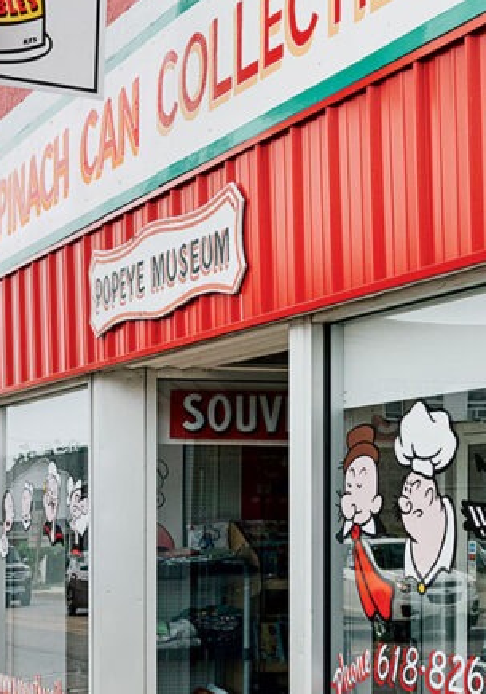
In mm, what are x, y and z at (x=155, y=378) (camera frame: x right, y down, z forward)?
(-440, 161, 7641)

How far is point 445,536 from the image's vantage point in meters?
4.87

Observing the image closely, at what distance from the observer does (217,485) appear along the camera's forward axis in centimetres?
767

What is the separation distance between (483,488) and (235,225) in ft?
6.12

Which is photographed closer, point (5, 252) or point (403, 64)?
point (403, 64)

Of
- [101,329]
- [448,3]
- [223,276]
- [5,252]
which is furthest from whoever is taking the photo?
[5,252]

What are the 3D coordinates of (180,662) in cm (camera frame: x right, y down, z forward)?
(-31, 158, 757)

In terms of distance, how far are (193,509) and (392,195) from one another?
300 centimetres

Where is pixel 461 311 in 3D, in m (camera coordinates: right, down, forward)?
(0.70, -0.11, 4.87)

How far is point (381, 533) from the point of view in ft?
17.1

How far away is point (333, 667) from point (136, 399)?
254 cm

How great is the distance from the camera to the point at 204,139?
21.2 ft

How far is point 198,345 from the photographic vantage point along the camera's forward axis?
663 centimetres

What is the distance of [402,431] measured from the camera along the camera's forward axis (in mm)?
5109

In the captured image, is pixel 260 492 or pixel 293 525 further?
pixel 260 492

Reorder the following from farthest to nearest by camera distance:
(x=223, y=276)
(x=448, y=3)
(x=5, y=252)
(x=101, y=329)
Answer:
(x=5, y=252) > (x=101, y=329) > (x=223, y=276) > (x=448, y=3)

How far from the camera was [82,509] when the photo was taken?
791 centimetres

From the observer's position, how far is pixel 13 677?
29.1ft

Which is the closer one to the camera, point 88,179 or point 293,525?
point 293,525

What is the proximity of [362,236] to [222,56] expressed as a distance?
4.78 feet

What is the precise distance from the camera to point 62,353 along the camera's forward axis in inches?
314

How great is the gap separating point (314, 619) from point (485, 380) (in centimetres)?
123

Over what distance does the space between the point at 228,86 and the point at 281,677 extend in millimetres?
3068
